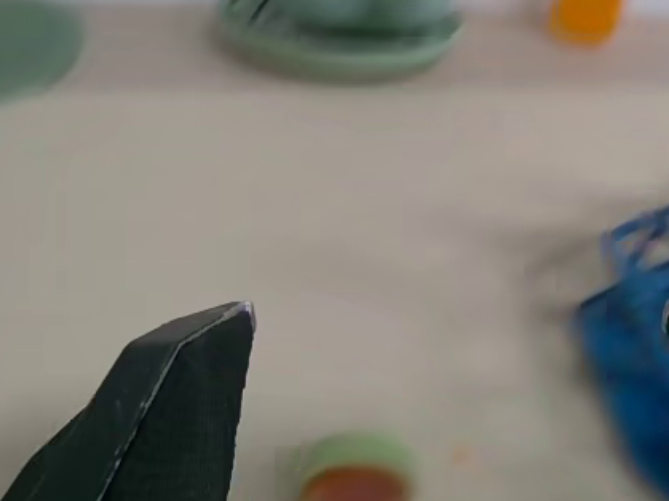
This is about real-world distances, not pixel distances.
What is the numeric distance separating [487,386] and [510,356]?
2.0cm

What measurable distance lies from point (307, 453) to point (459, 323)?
90 millimetres

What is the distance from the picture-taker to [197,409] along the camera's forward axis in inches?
3.17

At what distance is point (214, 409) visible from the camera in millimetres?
86

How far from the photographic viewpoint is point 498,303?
0.27 m

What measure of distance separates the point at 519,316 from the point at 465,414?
62mm

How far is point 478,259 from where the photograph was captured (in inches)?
11.60

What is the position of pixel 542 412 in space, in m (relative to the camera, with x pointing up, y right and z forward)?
(-0.060, 0.077, 0.225)

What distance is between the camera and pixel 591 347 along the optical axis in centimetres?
24.8

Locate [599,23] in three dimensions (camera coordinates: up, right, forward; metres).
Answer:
(0.207, 0.239, 0.551)

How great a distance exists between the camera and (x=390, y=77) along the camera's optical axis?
1.508ft

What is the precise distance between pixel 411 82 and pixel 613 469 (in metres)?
0.33

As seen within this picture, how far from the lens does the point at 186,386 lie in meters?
0.08

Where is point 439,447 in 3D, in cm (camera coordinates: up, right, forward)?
(-6.7, 3.6, 21.0)

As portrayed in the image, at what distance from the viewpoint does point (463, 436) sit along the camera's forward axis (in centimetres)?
21.4

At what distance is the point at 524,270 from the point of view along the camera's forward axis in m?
0.29
